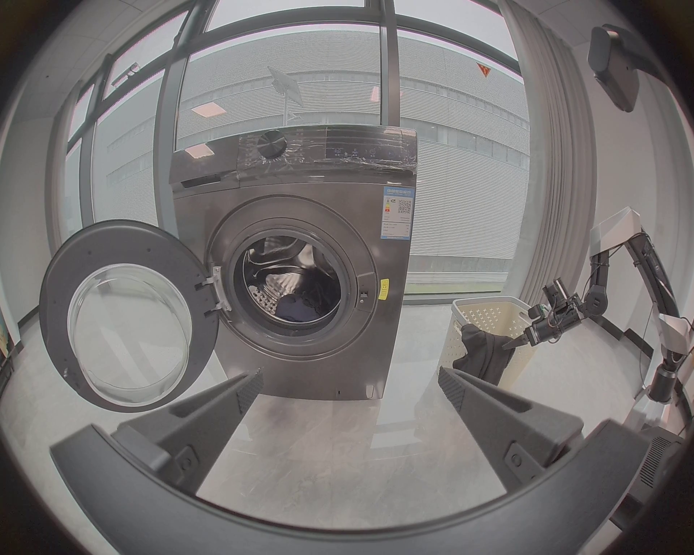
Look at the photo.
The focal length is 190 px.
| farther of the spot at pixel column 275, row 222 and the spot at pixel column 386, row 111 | the spot at pixel column 386, row 111 |
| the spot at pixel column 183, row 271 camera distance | 33.9 cm |
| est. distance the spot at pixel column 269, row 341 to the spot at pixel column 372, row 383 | 36.1 cm |
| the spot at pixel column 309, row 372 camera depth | 55.1 cm |
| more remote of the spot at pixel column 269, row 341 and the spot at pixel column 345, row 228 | the spot at pixel column 269, row 341 |
